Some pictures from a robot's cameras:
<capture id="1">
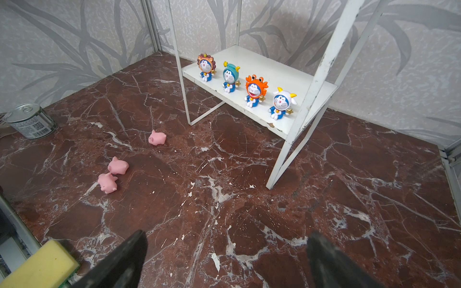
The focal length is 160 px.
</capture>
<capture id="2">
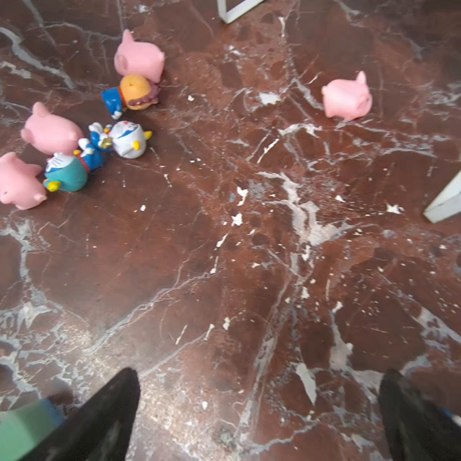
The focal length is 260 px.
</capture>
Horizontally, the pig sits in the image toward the right.
